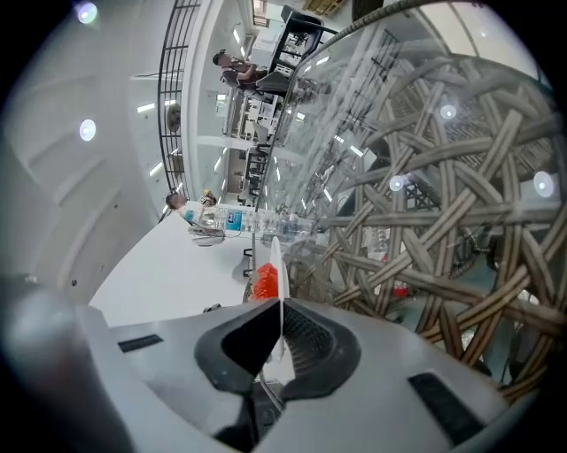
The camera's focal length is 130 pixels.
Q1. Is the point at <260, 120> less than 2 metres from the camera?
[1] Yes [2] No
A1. 2

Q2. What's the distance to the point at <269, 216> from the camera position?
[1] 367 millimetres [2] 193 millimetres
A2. 1

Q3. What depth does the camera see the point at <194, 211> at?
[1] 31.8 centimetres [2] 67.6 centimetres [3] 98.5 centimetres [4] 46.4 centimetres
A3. 1

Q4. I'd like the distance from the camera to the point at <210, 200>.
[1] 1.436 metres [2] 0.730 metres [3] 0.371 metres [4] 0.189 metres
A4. 1

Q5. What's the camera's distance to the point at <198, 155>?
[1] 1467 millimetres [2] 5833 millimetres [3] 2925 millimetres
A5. 3

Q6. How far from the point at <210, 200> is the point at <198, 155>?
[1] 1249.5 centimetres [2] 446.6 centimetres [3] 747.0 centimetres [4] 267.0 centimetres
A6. 4

